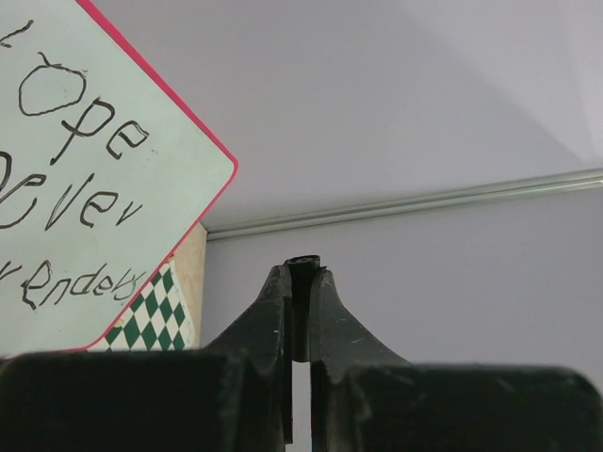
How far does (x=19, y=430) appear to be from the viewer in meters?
0.03

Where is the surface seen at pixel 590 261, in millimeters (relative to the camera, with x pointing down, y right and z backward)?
(73, 596, -834)

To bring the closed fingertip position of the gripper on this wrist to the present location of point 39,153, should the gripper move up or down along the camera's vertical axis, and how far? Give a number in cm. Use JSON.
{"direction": "up", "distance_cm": 6.6}

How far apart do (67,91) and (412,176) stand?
2.463 ft

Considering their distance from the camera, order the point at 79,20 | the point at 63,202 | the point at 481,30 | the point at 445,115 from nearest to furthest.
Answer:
the point at 79,20 < the point at 63,202 < the point at 481,30 < the point at 445,115

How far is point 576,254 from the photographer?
0.85 m

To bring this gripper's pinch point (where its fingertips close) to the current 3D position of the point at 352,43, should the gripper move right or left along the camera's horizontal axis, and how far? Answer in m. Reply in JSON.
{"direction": "right", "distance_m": 0.076}

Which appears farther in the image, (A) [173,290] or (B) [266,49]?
(A) [173,290]

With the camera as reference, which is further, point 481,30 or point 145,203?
point 481,30

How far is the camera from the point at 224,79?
0.64 meters

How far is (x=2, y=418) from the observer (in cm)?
3.2

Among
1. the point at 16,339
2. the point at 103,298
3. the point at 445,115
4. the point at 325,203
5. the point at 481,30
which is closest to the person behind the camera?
the point at 16,339

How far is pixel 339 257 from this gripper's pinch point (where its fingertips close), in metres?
0.80

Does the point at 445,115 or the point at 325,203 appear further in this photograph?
the point at 325,203

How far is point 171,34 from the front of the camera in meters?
0.57

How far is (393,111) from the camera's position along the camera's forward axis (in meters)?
0.72

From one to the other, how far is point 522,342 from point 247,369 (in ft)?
2.91

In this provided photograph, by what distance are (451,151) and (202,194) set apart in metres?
0.57

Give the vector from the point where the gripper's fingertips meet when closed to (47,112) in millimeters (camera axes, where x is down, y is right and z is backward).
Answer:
(-88, -153, -94)

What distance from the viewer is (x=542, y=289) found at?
82.5 centimetres

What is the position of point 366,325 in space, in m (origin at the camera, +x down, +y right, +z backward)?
(0.209, 0.137, -0.858)

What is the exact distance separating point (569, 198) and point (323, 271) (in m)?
0.98

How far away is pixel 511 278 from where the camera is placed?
33.41 inches

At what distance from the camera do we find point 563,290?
32.12 inches

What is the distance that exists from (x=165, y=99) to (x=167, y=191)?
10.6 centimetres

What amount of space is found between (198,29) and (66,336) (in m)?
0.43

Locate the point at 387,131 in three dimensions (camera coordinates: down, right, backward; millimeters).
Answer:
(-178, 162, -765)
